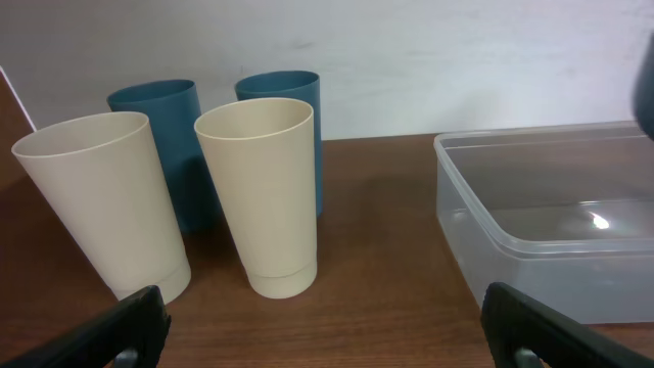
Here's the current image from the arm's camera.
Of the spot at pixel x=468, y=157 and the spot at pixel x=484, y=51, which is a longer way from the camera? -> the spot at pixel x=484, y=51
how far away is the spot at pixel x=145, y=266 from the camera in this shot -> roughly 28.4cm
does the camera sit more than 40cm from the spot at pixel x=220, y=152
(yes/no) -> no
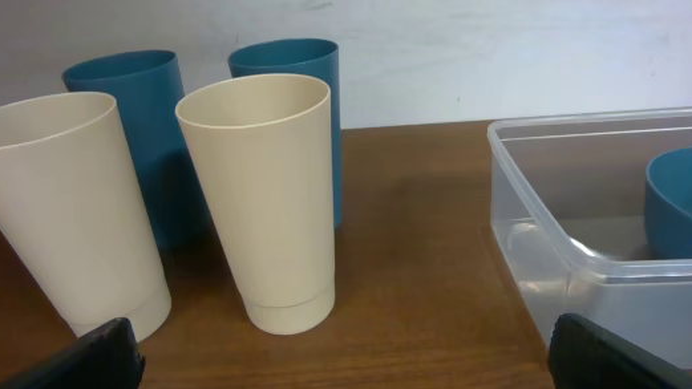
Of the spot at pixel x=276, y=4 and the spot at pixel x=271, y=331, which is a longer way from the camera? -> the spot at pixel x=276, y=4
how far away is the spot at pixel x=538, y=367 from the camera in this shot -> roughly 27.4cm
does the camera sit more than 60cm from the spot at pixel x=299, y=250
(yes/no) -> no
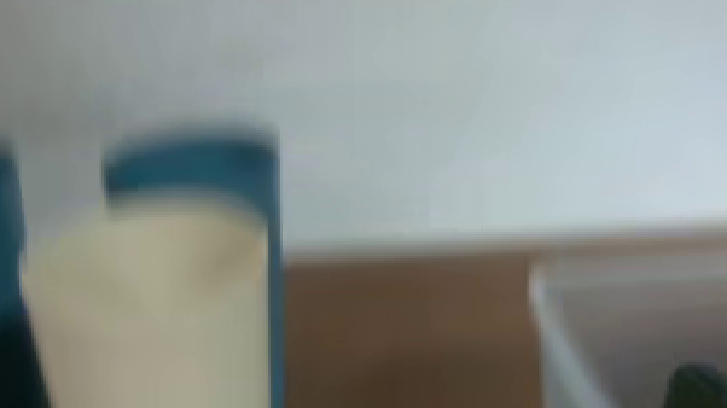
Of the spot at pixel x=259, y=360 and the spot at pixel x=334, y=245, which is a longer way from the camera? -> the spot at pixel x=334, y=245
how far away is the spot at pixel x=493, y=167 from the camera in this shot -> roughly 64.9cm
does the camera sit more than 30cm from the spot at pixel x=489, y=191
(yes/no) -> yes
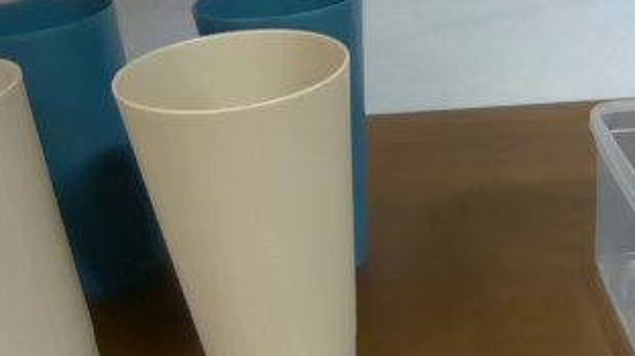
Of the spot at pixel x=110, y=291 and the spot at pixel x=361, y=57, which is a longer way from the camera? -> the spot at pixel x=110, y=291
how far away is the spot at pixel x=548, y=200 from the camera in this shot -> roughly 45.7cm
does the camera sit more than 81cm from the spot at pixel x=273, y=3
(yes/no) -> no
